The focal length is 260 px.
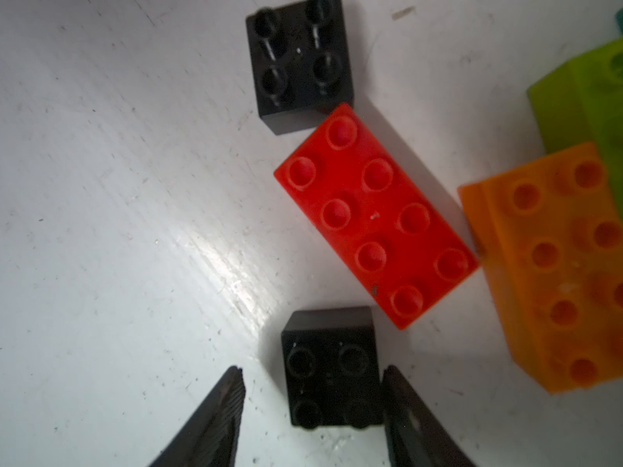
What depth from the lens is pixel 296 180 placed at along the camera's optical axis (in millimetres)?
82

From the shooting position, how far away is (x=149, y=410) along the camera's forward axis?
0.120 m

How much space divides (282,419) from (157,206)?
10.0 centimetres

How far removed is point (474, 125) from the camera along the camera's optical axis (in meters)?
0.094

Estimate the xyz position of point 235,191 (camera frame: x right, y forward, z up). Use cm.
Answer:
(-3.1, 10.8, 1.6)

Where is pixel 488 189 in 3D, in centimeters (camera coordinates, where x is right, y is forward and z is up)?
(5.3, 7.7, 1.2)

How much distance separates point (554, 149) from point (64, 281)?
205 millimetres

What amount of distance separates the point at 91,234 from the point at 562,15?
0.657 ft

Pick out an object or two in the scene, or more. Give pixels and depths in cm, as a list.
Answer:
- white table (82, 202): 11.8 cm
- orange brick (564, 266): 7.5 cm
- red brick (376, 214): 8.1 cm
- black square lego brick (331, 375): 9.0 cm

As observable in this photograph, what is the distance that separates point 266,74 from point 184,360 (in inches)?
4.42

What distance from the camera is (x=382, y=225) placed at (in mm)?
81

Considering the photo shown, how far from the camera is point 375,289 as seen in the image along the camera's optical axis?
0.271 ft

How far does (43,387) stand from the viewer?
0.128 meters

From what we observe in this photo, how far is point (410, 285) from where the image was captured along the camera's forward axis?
78mm

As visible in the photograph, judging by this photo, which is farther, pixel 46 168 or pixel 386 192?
pixel 46 168

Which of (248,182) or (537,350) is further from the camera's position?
(248,182)

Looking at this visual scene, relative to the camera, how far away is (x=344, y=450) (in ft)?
0.356

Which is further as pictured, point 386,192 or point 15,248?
point 15,248
